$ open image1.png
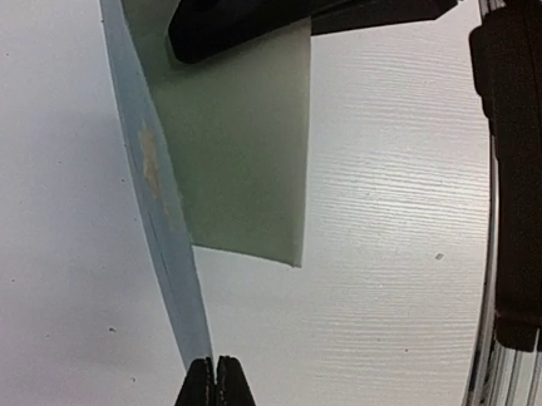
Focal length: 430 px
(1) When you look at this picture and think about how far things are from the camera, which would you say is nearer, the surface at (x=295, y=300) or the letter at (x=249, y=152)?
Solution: the letter at (x=249, y=152)
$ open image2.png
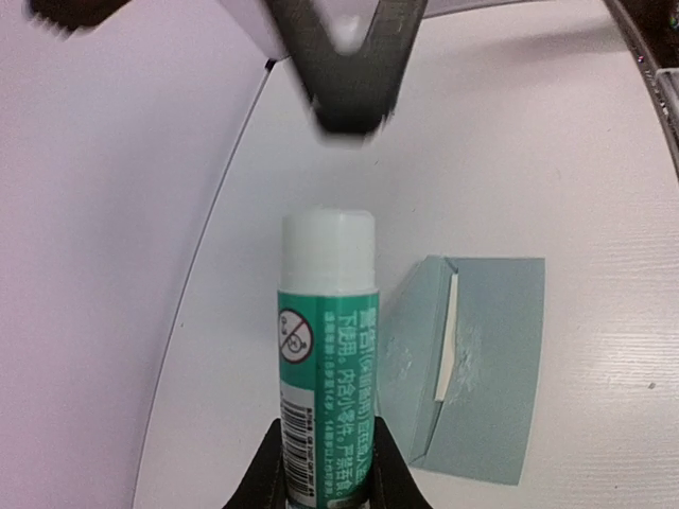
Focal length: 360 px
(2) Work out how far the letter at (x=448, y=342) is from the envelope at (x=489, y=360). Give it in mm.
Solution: 47 mm
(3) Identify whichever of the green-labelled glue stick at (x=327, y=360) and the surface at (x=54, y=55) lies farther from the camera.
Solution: the surface at (x=54, y=55)
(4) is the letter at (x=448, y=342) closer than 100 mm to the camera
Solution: nope
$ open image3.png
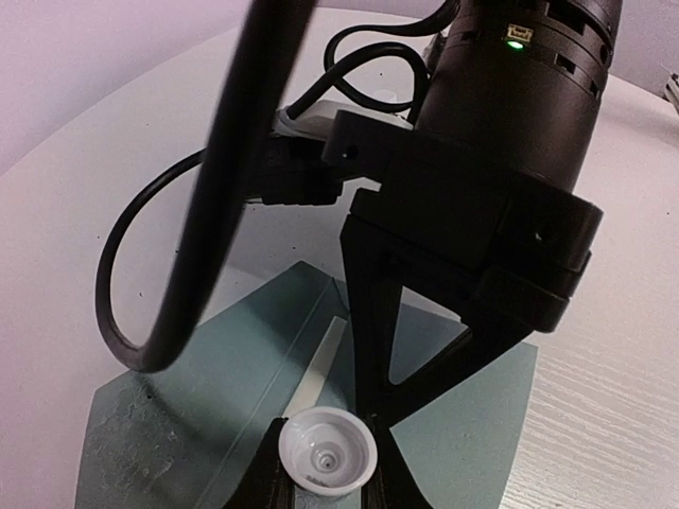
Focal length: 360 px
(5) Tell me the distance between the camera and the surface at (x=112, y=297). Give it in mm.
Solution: 188 mm
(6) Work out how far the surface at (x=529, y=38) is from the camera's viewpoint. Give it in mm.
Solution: 75 mm
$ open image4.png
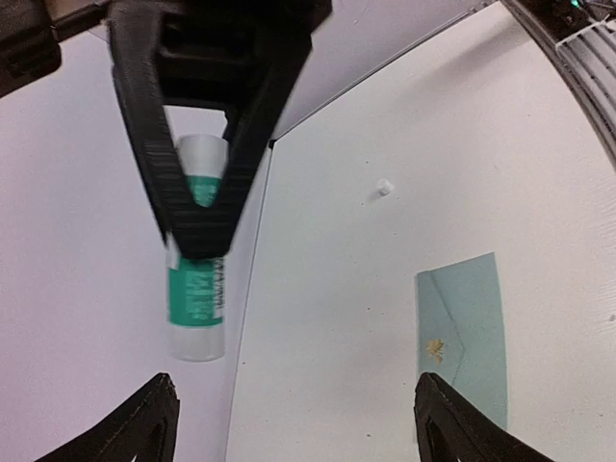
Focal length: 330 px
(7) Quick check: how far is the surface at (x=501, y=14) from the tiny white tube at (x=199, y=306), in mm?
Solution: 691 mm
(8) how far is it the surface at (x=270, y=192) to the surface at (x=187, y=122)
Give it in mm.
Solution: 288 mm
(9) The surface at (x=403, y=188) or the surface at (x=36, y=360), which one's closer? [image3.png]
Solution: the surface at (x=403, y=188)
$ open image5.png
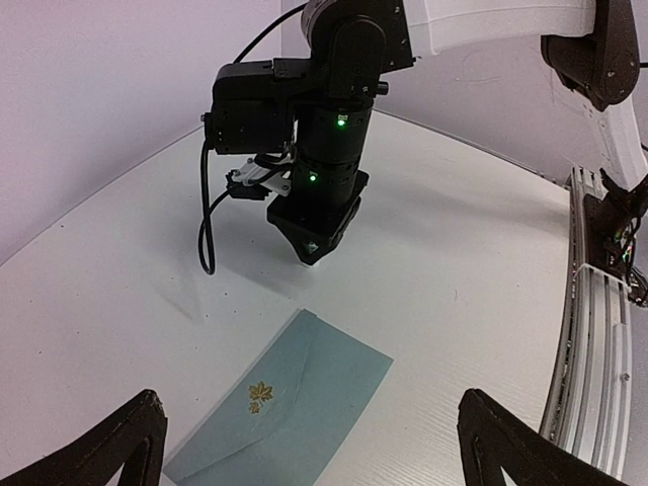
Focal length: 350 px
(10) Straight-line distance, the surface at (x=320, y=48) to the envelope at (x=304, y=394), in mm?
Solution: 286 mm
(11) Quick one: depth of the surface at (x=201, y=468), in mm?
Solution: 242 mm
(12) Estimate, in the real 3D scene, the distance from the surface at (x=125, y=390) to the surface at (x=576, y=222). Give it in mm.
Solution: 698 mm
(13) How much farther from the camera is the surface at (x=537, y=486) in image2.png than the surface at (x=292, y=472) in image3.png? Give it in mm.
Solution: 165 mm
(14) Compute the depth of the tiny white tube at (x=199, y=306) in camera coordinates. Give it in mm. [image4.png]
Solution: 96 mm
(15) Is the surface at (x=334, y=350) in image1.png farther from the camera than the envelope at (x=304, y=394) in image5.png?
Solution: yep
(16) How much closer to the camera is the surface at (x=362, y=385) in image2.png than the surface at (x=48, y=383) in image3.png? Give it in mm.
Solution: 91 mm
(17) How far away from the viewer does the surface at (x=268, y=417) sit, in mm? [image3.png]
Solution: 141 mm
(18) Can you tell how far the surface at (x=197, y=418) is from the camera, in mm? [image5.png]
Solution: 276 mm
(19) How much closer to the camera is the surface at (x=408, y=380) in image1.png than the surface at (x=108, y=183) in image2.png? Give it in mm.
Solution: 100 mm
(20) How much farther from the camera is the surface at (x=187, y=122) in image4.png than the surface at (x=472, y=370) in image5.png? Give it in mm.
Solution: 478 mm
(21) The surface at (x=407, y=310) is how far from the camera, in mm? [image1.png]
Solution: 391 mm
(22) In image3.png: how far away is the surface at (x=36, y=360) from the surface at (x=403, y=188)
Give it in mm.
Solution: 224 mm
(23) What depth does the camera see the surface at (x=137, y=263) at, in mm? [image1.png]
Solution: 389 mm
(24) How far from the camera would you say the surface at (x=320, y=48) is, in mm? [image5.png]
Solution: 195 mm
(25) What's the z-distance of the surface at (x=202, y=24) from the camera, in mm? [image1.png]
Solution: 110 mm
